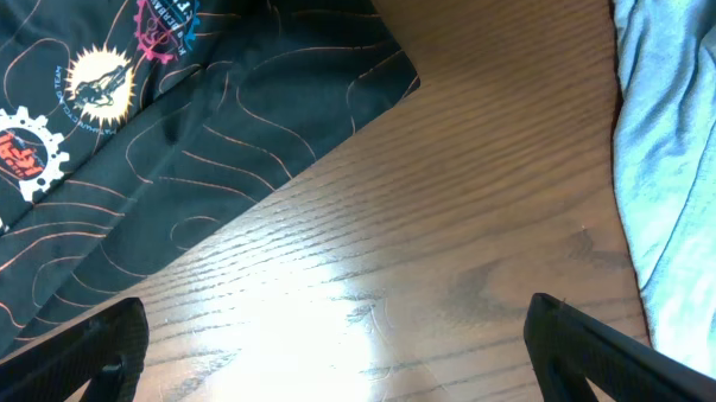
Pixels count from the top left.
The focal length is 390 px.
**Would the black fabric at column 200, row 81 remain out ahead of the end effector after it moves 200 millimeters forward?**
no

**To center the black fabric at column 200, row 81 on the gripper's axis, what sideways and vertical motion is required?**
left: 6.9 centimeters, then up: 3.9 centimeters

